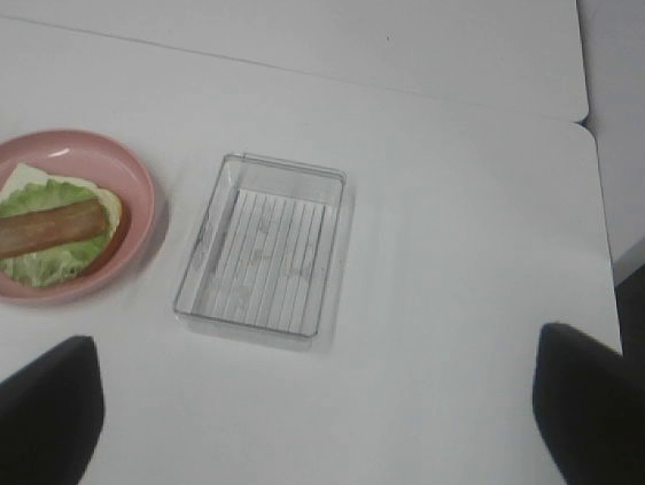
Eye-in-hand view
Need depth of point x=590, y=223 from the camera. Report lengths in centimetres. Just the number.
65.5

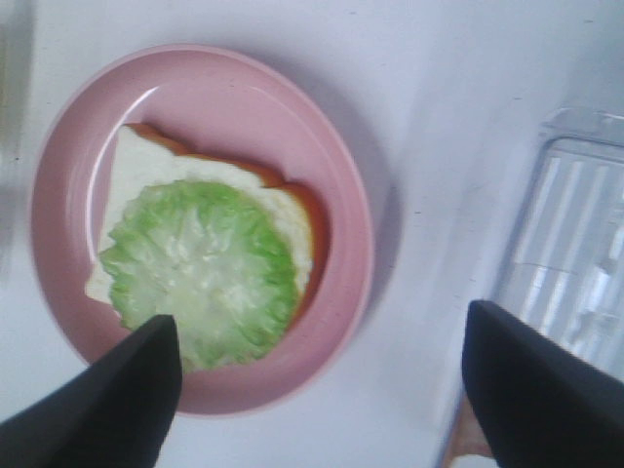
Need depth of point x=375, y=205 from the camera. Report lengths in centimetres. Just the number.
27.2

